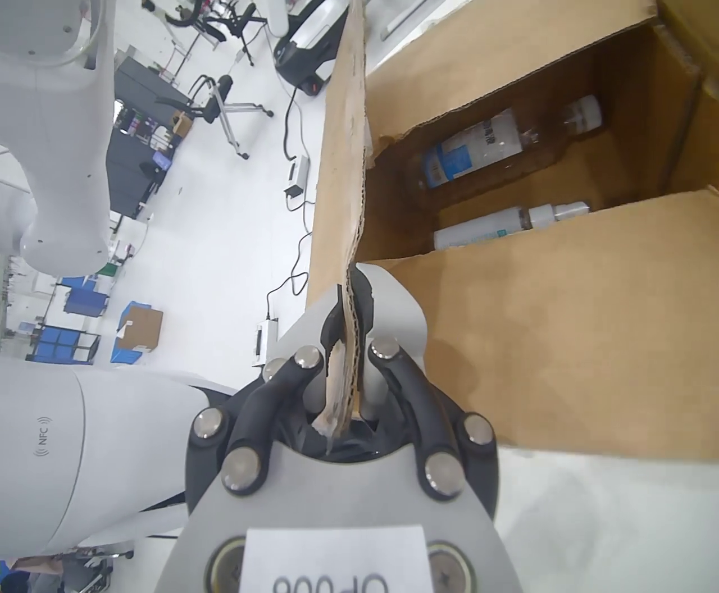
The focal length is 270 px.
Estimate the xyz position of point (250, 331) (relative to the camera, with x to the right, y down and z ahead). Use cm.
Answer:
(-58.4, 27.2, 160.2)

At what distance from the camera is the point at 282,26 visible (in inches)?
65.39

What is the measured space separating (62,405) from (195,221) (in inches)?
109.79

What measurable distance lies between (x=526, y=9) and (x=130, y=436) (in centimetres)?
54.2

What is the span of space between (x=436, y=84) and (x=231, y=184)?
8.580ft

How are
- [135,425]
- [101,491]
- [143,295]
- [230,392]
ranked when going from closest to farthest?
[101,491], [135,425], [230,392], [143,295]

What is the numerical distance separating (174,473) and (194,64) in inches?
226.40

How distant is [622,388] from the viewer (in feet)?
0.32

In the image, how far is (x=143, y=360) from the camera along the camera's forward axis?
2.41 m

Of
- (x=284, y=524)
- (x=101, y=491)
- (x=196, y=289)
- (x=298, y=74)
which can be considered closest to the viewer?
(x=284, y=524)

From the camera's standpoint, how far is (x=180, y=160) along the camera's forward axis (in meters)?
3.69

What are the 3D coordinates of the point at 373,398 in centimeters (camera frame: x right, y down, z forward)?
(0.8, 3.7, 8.8)

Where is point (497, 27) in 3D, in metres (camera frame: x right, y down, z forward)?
(0.095, -0.164, 0.155)

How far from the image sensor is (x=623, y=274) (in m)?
0.11

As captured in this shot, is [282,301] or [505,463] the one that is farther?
[282,301]

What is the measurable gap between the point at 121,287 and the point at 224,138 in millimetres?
2341

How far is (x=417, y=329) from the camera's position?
9.6 cm

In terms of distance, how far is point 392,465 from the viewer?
2.31 inches

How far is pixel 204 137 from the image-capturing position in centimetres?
335.6

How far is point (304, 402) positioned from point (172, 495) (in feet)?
1.40

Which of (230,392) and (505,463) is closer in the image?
(505,463)

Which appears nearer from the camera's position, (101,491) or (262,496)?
(262,496)

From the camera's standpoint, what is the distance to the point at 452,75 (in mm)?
168
